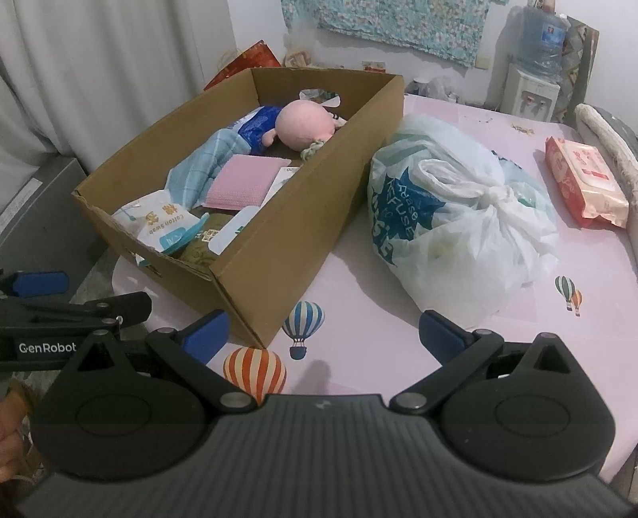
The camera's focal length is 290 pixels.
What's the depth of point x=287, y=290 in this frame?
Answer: About 0.259 m.
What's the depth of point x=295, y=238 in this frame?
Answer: About 0.239 m.
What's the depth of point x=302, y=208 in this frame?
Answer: About 0.232 m.
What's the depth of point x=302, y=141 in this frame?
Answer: About 0.408 m.
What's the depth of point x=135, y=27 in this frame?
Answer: About 0.862 m.
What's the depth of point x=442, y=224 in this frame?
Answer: About 0.240 m.
